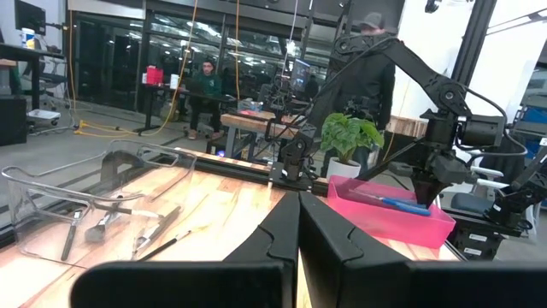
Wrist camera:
depth of the surface at 155,56
Answer: I'd estimate 14.9 ft.
I want to know how far the surface at 102,43 is from the camera.
Answer: The camera is 14.8 ft from the surface at 102,43.
The surface at 23,32 closer than the surface at 107,85? Yes or no?
Answer: yes
Which one's further back, the surface at 195,112 or the surface at 446,227?
Answer: That would be the surface at 195,112.
How far is the surface at 263,126 from me, looking through this camera?
Answer: That's 6.6 ft.
